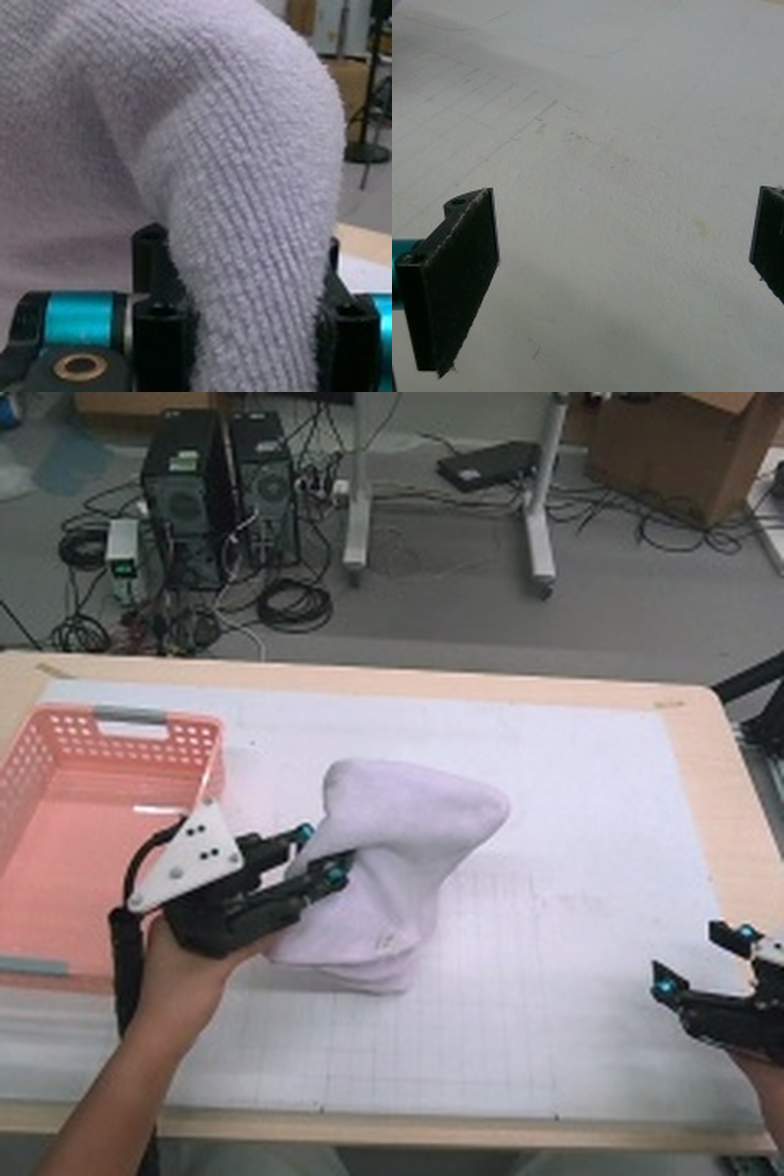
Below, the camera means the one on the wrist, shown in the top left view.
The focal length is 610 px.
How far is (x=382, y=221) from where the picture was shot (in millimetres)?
2159

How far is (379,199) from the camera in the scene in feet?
7.743

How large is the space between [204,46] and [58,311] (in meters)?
0.042

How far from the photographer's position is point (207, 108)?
0.085 m

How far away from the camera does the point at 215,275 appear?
0.082 metres

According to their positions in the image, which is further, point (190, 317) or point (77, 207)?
point (77, 207)

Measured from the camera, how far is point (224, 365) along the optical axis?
78 millimetres

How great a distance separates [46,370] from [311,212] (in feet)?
0.133

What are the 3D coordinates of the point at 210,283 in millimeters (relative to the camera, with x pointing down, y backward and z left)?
(12, -82, -2)

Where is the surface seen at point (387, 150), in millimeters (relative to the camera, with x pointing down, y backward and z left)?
(-197, -2803, -855)

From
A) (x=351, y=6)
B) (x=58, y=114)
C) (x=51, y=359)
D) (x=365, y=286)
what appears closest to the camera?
(x=51, y=359)

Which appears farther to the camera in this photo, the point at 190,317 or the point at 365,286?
the point at 365,286

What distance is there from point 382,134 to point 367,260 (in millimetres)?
2796

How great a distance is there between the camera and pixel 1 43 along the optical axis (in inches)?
3.86

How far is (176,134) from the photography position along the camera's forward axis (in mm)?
86

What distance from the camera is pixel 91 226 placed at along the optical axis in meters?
0.111

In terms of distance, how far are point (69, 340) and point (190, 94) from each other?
3.8 centimetres

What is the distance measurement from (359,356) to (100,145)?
0.050 meters

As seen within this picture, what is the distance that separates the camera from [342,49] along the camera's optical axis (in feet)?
12.232

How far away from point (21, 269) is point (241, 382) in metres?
0.070

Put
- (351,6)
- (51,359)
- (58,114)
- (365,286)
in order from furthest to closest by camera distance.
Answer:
(351,6) > (365,286) > (58,114) > (51,359)

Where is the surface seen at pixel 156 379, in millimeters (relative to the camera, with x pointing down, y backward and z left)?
(24, -79, 5)

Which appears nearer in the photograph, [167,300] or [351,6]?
[167,300]
